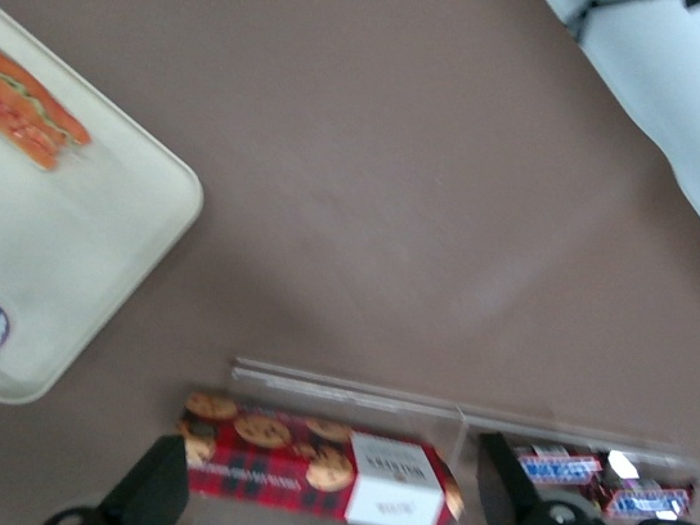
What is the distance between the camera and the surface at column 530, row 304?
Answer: 51.2 cm
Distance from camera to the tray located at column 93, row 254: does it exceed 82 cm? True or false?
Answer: false
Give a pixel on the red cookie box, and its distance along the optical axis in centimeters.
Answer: column 317, row 460, 39.6 cm
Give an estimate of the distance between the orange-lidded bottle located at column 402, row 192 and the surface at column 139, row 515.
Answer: not found
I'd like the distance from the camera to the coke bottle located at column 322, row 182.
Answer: no coke bottle in view
